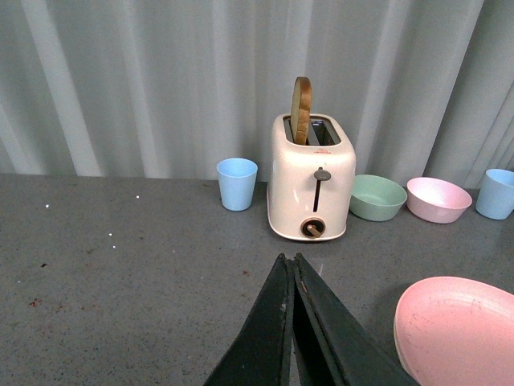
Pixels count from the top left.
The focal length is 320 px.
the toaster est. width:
0.13 m
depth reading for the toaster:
0.47 m
